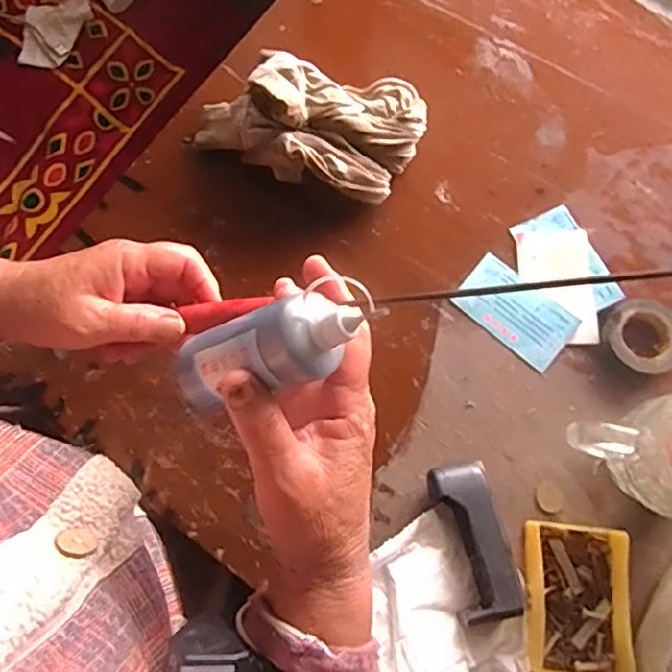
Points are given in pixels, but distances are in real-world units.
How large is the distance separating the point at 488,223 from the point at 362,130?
5.11 inches

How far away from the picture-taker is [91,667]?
0.255 metres

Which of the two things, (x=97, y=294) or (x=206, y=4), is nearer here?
(x=97, y=294)

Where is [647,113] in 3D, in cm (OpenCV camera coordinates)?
(27.3, -19.6, 53.8)

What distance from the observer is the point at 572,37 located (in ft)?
1.813

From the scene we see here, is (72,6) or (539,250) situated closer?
(539,250)

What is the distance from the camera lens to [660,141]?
53.3cm

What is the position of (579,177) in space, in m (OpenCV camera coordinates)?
(0.206, -0.136, 0.523)

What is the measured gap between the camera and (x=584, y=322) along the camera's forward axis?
19.25 inches

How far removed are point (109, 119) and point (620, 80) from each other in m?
0.590

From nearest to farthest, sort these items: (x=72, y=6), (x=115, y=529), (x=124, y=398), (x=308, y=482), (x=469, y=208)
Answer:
(x=308, y=482) → (x=115, y=529) → (x=124, y=398) → (x=469, y=208) → (x=72, y=6)

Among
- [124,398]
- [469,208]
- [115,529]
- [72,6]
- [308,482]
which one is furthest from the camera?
[72,6]

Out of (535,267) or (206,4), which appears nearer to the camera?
(535,267)

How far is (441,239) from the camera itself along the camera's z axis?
502 mm

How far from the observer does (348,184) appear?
46.9 cm

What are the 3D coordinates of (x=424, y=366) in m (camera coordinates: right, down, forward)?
(0.067, 0.022, 0.476)

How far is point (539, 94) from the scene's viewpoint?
21.18 inches

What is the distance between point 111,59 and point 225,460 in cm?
57.9

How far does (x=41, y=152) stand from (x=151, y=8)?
0.251 m

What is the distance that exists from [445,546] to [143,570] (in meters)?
0.213

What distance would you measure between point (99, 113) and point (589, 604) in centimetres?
73.4

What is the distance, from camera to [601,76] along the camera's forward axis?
544 mm

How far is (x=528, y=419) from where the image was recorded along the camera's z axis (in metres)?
0.474
